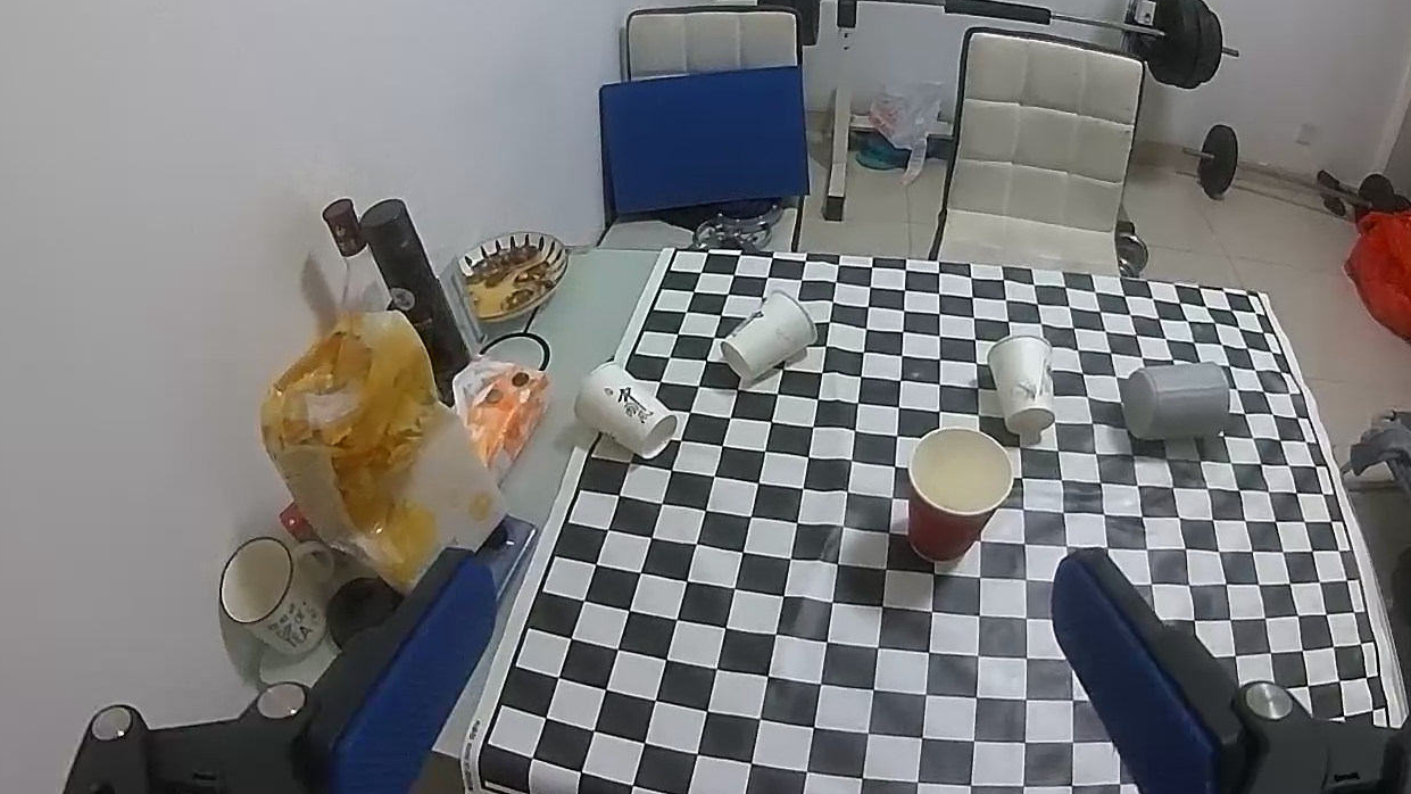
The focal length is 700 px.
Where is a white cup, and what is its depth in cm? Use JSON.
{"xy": [1024, 381], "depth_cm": 70.6}
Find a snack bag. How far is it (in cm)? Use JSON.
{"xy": [368, 444], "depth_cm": 47.8}
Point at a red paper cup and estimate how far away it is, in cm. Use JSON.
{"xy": [956, 495], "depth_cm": 57.6}
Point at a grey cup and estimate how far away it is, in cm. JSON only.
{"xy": [1178, 400], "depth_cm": 66.2}
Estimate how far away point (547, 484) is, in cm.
70.2
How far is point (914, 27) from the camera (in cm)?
232.5
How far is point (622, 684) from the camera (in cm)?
54.6
